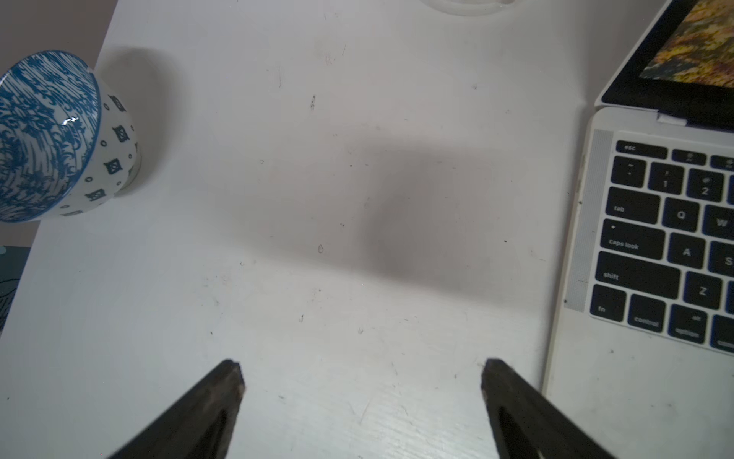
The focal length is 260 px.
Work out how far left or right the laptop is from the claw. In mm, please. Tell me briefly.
Close to 155 mm to the right.

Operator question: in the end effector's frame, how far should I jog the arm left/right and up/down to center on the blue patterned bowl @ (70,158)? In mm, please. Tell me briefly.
Move 254 mm to the left and 35 mm up.

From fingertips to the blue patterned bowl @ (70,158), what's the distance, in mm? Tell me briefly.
The fingertips are 303 mm from the blue patterned bowl.

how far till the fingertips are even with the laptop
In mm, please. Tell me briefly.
Around 30 mm forward.

